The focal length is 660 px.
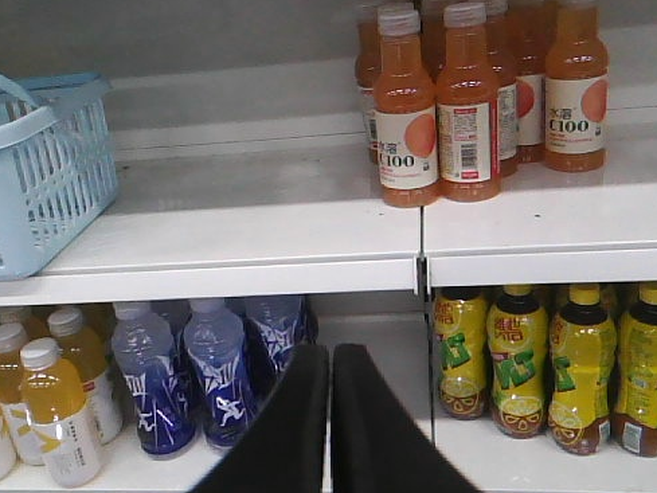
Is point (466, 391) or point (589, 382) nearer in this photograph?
point (589, 382)

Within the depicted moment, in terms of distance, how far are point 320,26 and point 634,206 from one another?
0.45m

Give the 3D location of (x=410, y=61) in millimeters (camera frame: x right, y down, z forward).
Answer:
(80, -183, 651)

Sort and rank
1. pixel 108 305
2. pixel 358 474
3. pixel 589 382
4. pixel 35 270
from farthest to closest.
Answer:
pixel 108 305 > pixel 589 382 > pixel 35 270 > pixel 358 474

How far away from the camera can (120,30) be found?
903 mm

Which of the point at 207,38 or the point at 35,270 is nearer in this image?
the point at 35,270

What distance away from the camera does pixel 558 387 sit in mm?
737

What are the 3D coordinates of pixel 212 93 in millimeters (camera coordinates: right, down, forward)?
(-162, -215, 926)

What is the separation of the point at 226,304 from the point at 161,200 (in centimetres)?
15.1

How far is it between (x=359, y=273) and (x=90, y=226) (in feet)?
1.10

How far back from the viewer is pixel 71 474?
800mm

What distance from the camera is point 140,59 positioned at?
0.92 m

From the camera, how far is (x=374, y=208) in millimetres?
716

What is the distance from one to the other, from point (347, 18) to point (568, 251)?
0.45 meters

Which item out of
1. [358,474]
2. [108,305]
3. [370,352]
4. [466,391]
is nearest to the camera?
[358,474]

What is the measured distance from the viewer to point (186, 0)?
0.87 meters

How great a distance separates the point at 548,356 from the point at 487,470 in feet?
0.48

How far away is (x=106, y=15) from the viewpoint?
89.6 centimetres

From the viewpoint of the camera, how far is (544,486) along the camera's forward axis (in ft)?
2.38

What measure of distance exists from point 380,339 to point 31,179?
55.7 cm

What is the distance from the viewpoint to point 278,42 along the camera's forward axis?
2.893ft

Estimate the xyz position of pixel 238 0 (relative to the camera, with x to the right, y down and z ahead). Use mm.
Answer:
(-118, -323, 863)

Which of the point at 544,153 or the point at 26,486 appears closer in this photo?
the point at 544,153
